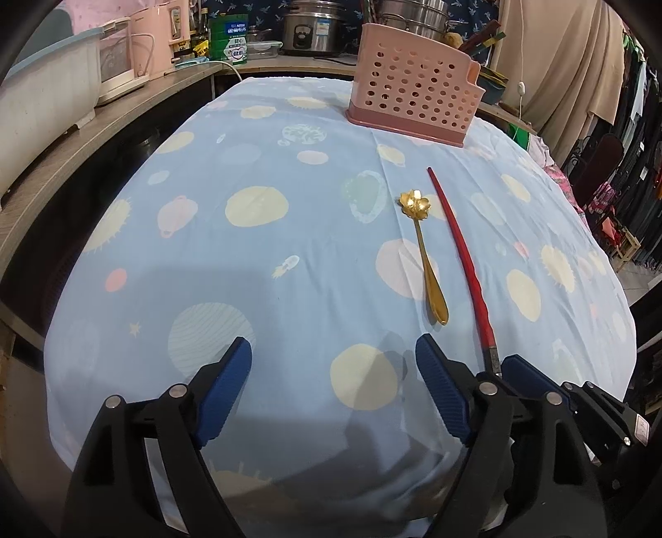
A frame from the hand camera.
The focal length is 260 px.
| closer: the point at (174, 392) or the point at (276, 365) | The point at (174, 392) |
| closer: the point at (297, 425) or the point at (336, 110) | The point at (297, 425) |
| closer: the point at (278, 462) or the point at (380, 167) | The point at (278, 462) |
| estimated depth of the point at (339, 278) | 0.15 m |
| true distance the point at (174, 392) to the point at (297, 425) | 0.06 m |
